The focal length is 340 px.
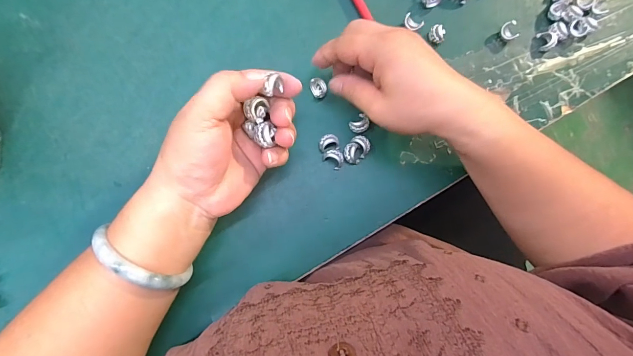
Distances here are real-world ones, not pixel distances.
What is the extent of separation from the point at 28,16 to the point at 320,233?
0.320m

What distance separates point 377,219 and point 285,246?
0.084 meters

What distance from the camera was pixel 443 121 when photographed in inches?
9.05

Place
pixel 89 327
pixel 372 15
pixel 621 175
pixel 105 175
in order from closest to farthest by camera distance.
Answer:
pixel 89 327
pixel 105 175
pixel 372 15
pixel 621 175

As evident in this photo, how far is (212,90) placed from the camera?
19.8 cm

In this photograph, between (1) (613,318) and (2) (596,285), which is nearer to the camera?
(1) (613,318)

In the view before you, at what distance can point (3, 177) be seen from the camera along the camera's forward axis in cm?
27.7

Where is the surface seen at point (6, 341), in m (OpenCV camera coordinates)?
(-0.183, 0.097, 0.199)

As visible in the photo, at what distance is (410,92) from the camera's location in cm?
22.8

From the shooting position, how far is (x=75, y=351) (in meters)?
0.196

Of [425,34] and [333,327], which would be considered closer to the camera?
[333,327]

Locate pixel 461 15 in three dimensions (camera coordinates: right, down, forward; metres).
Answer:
(0.140, -0.157, 0.324)

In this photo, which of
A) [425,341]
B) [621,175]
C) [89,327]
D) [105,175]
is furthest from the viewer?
[621,175]

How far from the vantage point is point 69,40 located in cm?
29.6

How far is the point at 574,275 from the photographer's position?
0.231m

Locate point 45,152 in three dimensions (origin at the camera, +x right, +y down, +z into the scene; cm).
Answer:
(-22.9, -2.2, 28.4)

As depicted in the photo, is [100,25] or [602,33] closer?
[100,25]

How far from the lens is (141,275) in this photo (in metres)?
0.206

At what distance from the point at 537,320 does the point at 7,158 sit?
1.295 feet

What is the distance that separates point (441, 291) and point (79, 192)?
0.289 meters

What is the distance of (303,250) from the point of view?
287 millimetres

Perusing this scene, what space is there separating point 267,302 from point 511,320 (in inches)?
5.58

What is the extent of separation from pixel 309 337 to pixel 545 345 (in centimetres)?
11.5
